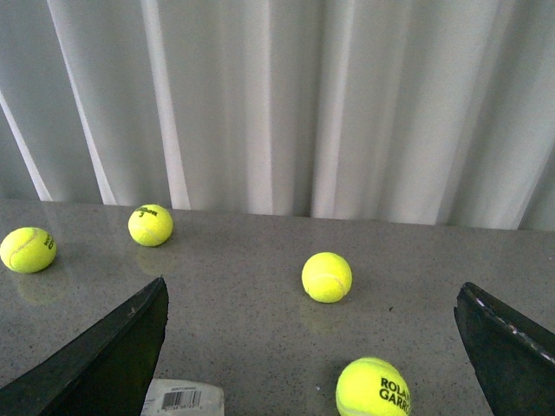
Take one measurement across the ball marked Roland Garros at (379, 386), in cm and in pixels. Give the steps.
Actual size ≈ 6.3 cm
Opposite edges: (336, 386), (408, 386)
Size in pixels = 408 - 336 = 72 px
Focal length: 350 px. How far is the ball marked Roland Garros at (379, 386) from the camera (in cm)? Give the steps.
Depth = focal length · actual size / size in pixels = 350 · 6.3 / 72 = 30.6 cm
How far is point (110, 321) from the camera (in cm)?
7.9
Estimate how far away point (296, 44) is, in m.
0.521
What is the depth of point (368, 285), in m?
0.509
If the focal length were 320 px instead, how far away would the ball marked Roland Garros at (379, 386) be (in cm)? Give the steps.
Depth = focal length · actual size / size in pixels = 320 · 6.3 / 72 = 28.0 cm
